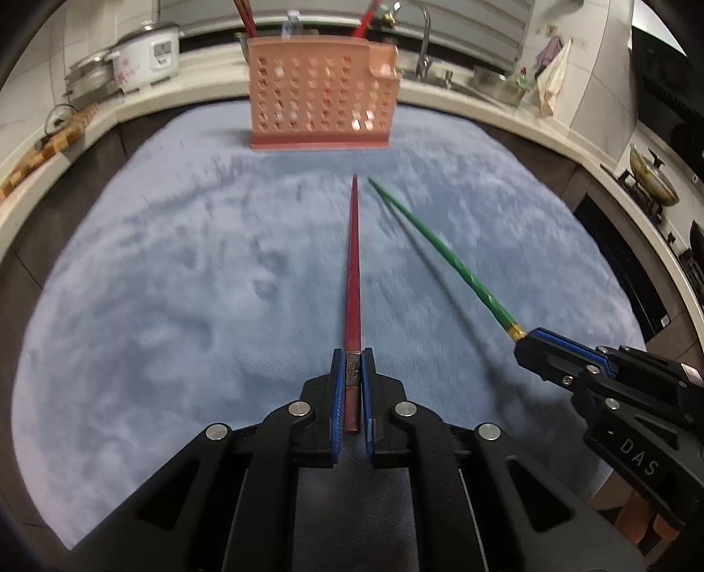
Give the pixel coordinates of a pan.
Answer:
(650, 175)

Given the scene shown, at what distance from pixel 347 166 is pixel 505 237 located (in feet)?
0.601

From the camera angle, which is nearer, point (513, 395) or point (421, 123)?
point (513, 395)

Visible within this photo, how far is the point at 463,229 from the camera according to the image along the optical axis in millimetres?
235

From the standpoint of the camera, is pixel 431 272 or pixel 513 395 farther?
pixel 431 272

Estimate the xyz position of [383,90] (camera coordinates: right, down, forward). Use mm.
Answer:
(38, -236, 265)

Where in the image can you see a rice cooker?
(147, 53)

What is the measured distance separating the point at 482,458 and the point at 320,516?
93mm

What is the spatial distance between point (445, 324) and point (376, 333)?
0.048 metres

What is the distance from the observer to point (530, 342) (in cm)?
11.8

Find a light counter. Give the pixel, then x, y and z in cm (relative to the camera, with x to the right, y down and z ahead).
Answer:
(440, 94), at (21.4, -46.7, 51.6)

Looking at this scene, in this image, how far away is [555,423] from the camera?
0.425 ft

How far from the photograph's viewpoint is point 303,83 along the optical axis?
9.35 inches

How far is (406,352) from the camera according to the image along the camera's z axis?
0.513 ft

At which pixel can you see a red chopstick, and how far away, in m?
[353, 263], 0.188 m

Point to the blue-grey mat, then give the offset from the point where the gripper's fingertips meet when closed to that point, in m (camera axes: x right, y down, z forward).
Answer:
[175, 286], offset (-0.122, -0.034, 0.027)

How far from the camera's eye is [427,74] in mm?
862

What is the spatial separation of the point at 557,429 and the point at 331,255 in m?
0.210

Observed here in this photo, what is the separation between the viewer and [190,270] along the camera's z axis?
0.168 metres

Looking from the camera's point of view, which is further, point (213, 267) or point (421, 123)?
point (421, 123)

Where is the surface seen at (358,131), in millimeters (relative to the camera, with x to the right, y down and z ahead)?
(7, -194, 302)

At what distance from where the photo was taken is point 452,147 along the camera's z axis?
36.0cm

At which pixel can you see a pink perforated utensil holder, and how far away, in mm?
[323, 94], 253 mm
